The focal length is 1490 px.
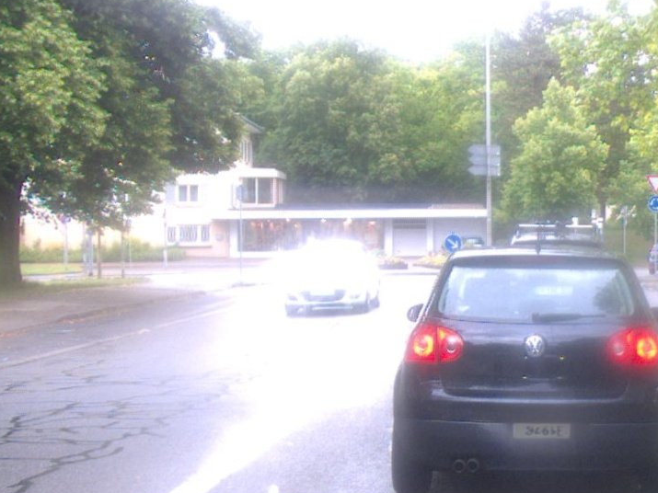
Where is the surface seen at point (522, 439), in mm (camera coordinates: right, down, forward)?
(1080, 1035, 8291)

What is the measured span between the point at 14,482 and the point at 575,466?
152 inches

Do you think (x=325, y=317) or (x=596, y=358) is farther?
(x=325, y=317)

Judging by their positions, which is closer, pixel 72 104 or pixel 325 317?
pixel 325 317

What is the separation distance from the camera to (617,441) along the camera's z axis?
8.15m

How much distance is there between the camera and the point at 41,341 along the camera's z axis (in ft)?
86.5

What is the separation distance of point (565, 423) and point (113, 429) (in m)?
5.82

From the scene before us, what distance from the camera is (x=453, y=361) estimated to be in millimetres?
8451

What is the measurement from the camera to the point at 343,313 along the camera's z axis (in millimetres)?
31813

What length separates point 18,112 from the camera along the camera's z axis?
34.3 meters

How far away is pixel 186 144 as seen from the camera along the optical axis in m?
47.1

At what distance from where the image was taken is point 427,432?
8453 millimetres

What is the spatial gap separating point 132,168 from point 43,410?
92.7 ft

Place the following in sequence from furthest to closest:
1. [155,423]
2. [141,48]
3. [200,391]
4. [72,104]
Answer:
[141,48], [72,104], [200,391], [155,423]

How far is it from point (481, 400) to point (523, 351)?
0.35m

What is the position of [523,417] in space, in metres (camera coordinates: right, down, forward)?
(1.08, 0.91, 8.27)

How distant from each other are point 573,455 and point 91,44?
31.6 metres

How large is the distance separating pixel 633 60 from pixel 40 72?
45.5ft

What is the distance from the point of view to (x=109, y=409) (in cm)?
1464

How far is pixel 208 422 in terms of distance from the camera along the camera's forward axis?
42.8ft

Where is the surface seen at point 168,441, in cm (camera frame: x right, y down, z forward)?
(-120, 142, 1163)

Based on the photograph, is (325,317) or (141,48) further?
(141,48)

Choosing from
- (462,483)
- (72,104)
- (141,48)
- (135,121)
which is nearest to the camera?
(462,483)
